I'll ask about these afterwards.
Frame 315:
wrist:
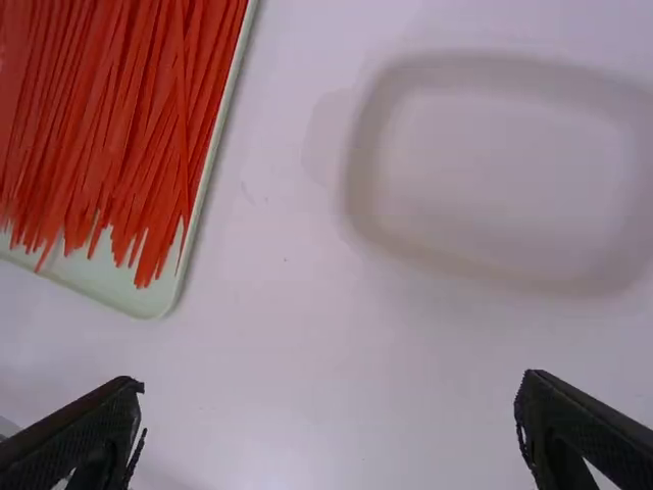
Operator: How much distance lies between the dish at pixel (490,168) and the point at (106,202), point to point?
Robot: It's about 310 mm.
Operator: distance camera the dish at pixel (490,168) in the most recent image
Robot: About 267 mm from the camera.
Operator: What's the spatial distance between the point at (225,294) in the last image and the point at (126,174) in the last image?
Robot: Looks like 135 mm.
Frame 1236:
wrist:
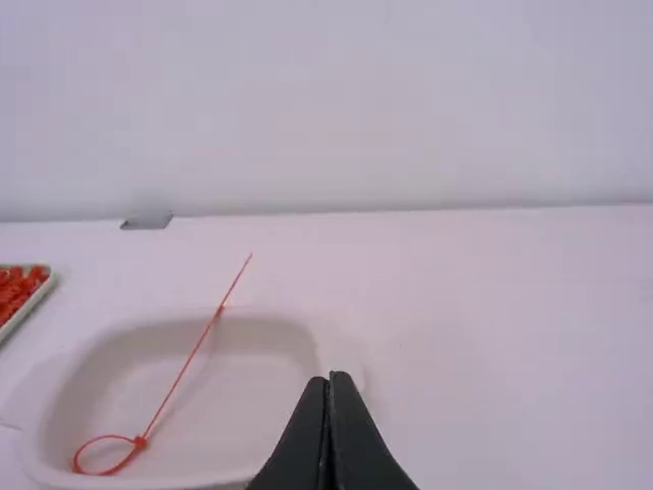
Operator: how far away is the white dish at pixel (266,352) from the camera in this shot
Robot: The camera is 347 mm from the white dish at pixel (266,352).
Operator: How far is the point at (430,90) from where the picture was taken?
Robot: The point at (430,90) sits about 519 mm away.
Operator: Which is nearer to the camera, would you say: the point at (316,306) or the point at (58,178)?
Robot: The point at (316,306) is in front.
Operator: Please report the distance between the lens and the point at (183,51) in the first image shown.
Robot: The point at (183,51) in the first image shown sits about 315 mm away.
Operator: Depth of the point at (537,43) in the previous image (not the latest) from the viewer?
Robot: Maybe 258 mm.
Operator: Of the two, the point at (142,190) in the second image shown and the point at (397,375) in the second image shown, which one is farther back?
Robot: The farther one is the point at (142,190) in the second image shown.
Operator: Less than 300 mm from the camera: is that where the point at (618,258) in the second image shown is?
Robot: No
